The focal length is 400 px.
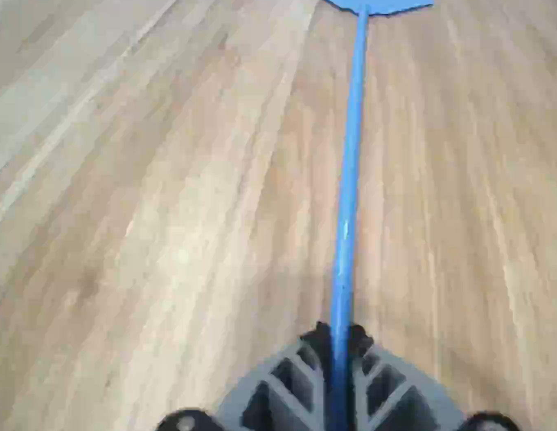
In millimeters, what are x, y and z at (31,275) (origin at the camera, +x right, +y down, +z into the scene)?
(-87, 20, 140)

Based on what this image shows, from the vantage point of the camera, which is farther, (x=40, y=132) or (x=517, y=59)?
(x=517, y=59)

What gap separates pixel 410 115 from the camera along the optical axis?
7.59 inches

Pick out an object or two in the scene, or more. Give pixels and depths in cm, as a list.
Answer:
- blue fly swatter (355, 124): 18.6 cm

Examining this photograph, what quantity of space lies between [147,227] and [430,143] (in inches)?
5.04

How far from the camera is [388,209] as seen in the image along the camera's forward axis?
0.504ft

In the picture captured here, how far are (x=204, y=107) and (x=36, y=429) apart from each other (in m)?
0.150

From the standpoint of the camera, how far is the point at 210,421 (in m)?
0.076

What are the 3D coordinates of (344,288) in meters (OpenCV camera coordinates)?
(0.021, 0.024, 0.130)

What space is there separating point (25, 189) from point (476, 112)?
0.215 metres

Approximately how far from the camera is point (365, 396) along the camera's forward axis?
8.5cm

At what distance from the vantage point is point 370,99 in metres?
0.202

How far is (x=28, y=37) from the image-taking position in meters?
0.262

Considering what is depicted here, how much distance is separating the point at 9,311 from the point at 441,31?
11.16 inches

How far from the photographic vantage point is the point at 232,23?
0.850 ft

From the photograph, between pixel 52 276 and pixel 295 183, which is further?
pixel 295 183

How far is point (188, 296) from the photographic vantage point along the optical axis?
0.435ft

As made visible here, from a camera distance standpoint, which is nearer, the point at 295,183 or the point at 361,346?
the point at 361,346
